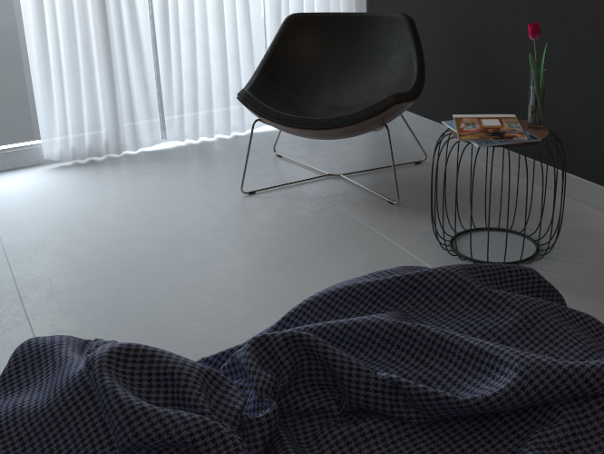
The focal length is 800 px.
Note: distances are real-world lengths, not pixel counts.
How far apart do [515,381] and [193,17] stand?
3.27 metres

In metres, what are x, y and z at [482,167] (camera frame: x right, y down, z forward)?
(0.83, -0.27, 3.69)

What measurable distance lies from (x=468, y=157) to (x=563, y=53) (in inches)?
31.2

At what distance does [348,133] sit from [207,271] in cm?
86

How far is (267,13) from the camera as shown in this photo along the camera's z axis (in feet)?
13.7

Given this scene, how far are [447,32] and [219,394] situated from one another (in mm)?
3073

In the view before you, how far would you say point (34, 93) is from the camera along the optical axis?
3.77 m

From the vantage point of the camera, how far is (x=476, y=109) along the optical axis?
3.74 metres

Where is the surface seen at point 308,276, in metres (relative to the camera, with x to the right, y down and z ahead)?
(0.02, 0.17, 2.74)

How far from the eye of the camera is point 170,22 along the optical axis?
156 inches

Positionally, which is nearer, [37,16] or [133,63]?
[37,16]

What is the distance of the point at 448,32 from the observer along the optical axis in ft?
12.5

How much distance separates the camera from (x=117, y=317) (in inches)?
99.3

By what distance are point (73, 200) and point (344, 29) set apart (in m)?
1.47

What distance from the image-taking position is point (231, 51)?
4.16 meters

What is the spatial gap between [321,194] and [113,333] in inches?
50.7

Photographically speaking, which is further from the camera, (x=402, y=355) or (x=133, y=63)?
(x=133, y=63)

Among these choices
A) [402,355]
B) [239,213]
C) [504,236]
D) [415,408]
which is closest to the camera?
[415,408]

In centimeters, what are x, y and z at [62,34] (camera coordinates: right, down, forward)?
(-115, -92, 376)

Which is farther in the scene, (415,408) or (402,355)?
(402,355)

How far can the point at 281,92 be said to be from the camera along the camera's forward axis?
3.61m

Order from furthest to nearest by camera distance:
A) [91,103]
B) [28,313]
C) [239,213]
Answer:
[91,103] > [239,213] > [28,313]

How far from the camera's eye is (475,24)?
11.8ft
